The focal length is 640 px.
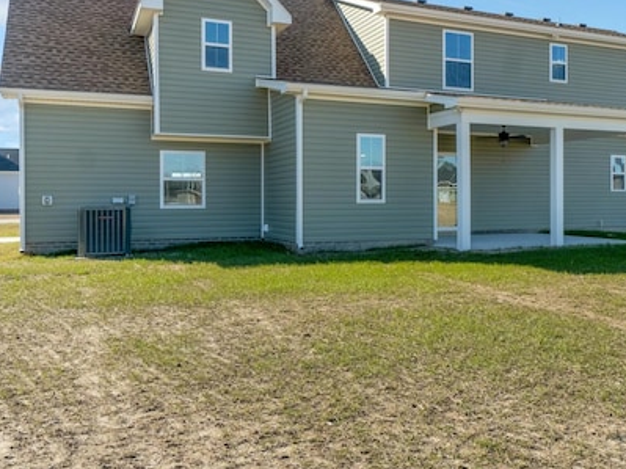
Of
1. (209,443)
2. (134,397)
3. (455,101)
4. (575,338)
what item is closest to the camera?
(209,443)

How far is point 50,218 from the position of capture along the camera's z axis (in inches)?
565

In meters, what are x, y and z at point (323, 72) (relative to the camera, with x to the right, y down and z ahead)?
(0.28, -3.94, 15.49)

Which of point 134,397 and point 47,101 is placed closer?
point 134,397

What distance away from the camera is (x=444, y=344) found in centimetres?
626

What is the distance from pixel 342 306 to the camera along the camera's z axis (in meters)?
8.12

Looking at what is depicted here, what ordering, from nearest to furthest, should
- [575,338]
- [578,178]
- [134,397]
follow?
1. [134,397]
2. [575,338]
3. [578,178]

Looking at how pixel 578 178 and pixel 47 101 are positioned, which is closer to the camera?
pixel 47 101

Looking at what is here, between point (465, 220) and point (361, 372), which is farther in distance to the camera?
point (465, 220)

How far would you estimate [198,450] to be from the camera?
158 inches

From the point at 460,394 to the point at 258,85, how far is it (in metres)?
11.0

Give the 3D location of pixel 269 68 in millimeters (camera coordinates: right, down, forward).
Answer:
(-999, -3844, 14803)

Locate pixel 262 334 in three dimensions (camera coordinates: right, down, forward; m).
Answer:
(-0.51, 1.04, 6.81)

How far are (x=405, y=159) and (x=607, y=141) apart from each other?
798cm

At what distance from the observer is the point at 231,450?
4003 mm

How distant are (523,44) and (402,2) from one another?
3.58 meters

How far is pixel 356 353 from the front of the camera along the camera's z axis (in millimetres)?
5996

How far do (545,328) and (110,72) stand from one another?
1173cm

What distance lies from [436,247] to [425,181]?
61.9 inches

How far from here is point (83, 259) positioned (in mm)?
13393

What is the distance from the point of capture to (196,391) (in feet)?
16.8

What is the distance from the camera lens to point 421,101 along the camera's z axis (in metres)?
13.9

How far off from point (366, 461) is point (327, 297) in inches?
196
